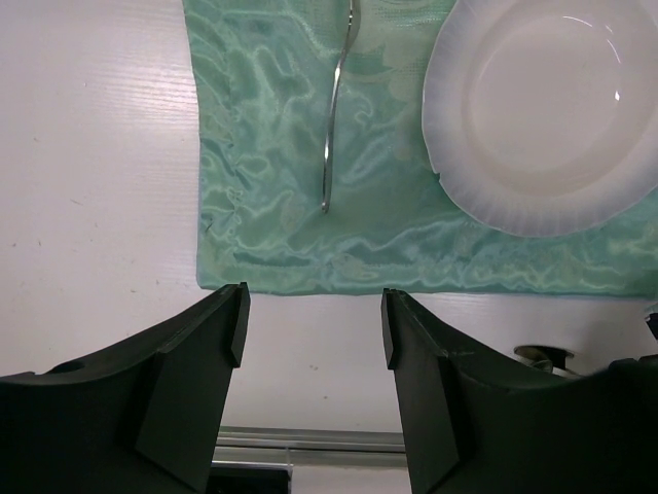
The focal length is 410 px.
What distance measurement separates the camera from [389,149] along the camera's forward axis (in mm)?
323

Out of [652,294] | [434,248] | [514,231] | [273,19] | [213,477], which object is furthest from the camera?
[213,477]

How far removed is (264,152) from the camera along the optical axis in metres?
0.325

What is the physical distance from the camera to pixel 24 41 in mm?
301

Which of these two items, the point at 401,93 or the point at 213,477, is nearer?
the point at 401,93

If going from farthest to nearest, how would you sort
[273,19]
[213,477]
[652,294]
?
[213,477]
[652,294]
[273,19]

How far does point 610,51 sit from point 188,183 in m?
0.342

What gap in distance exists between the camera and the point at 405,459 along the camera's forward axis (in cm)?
45.8

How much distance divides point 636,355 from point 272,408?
0.381m

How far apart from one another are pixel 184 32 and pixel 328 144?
0.135 m

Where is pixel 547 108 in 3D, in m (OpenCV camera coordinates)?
(0.170, -0.111, 0.311)

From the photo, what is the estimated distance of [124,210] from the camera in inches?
13.70

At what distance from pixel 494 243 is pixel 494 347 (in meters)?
0.118

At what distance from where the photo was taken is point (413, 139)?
0.319m

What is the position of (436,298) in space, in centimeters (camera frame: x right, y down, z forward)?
(10.2, 4.6, 38.2)

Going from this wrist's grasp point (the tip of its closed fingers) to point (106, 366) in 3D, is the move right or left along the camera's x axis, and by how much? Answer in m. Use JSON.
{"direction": "left", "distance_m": 0.036}

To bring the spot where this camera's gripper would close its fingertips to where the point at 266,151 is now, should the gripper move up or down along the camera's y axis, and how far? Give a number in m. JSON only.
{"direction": "up", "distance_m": 0.096}

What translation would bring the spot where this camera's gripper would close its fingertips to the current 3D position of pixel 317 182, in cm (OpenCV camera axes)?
(-0.4, -7.3, 18.4)

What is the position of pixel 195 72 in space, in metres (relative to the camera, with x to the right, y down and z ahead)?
(-0.102, -0.136, 0.306)

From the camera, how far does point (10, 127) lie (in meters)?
0.323

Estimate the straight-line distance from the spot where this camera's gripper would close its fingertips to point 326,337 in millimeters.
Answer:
257

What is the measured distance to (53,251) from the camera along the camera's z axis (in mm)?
362

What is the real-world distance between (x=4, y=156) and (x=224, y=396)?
0.334 m

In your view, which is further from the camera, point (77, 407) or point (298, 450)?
point (298, 450)

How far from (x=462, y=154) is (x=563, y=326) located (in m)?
0.216

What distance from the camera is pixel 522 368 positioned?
3.02 inches

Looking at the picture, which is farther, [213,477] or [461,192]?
[213,477]
